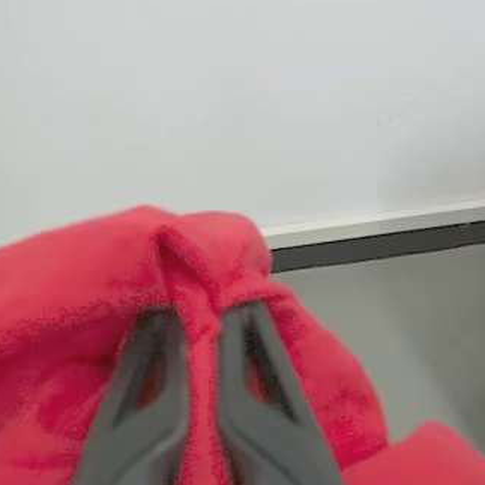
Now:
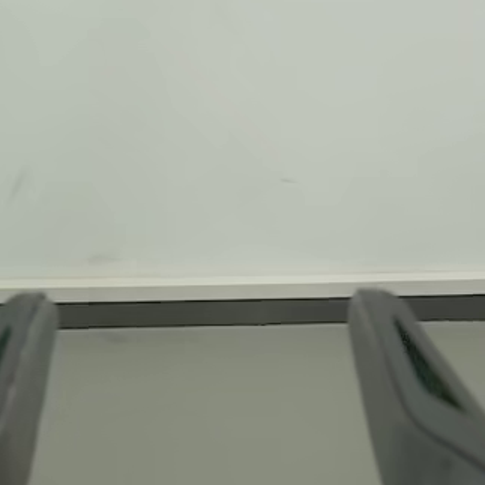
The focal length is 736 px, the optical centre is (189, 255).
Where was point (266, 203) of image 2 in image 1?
[120, 174]
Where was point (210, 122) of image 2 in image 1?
[50, 98]
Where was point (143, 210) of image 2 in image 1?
out of view
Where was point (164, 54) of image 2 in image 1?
out of view
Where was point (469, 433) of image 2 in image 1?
on the gripper
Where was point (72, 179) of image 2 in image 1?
out of view
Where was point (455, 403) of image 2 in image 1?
on the gripper
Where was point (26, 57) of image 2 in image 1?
out of view
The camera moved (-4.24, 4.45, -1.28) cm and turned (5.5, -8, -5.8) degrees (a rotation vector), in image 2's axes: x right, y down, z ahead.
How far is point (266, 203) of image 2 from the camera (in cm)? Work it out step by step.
In image 1: (120, 174)
Lens distortion: small
With the camera's turn undone = (120, 174) rotated by (-5.5, 8, 5.8) degrees = (228, 244)
Parallax in y = 244 - 203 = 41 px
Pixels from centre = 244 - 255 = -11 px
Depth = (focal length * move down - pixels from centre * move ahead) / parallax = (736 * 4.45 - (-11) * (-1.28)) / 41 = (3275.2 - 14.08) / 41 = 3261.12 / 41 = 79.5 cm
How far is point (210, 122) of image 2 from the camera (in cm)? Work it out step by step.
In image 1: (50, 98)
Lens distortion: small
With the camera's turn undone = (50, 98) rotated by (-5.5, 8, 5.8) degrees = (168, 165)
Parallax in y = 165 - 122 = 43 px
Pixels from centre = 165 - 255 = -90 px
Depth = (focal length * move down - pixels from centre * move ahead) / parallax = (736 * 4.45 - (-90) * (-1.28)) / 43 = (3275.2 - 115.2) / 43 = 3160 / 43 = 73.5 cm
